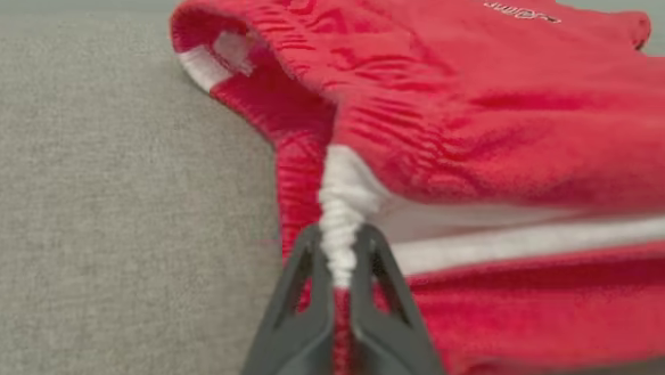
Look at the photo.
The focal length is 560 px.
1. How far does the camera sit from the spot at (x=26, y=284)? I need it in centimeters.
14.2 centimeters
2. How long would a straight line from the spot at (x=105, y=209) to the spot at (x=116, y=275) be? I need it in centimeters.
2.7 centimeters
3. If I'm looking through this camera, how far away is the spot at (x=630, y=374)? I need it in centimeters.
14.4 centimeters
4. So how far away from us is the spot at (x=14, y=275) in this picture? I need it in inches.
5.7 inches
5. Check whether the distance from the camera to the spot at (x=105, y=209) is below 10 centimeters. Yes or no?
no
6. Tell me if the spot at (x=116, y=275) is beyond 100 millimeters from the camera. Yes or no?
yes
